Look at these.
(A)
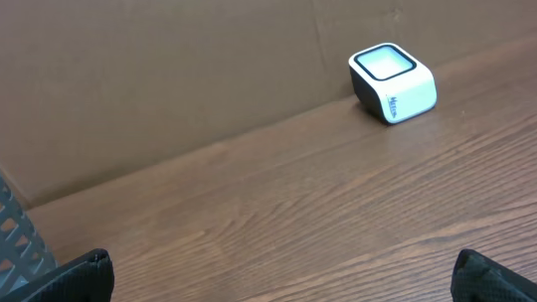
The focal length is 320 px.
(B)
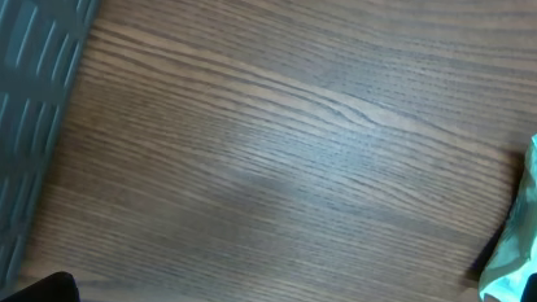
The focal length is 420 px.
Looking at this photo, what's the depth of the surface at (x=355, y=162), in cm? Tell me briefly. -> Close to 29.6 cm.
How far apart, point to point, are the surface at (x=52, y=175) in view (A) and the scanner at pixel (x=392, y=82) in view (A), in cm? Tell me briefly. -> ~66.0 cm
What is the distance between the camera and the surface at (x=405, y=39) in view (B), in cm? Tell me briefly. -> Roughly 29.9 cm from the viewpoint.
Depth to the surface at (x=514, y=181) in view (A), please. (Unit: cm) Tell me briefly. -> Approximately 31.8 cm.
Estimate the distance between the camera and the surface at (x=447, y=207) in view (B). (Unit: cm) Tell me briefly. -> Somewhere near 30.0 cm.
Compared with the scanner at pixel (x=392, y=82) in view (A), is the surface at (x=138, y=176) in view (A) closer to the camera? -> No.
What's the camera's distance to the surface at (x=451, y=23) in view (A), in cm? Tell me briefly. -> 60.1 cm.
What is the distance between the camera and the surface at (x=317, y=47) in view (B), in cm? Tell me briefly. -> Somewhere near 29.4 cm.
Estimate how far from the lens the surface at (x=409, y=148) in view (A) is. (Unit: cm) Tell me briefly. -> 42.2 cm.
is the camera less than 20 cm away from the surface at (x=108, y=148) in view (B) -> No.
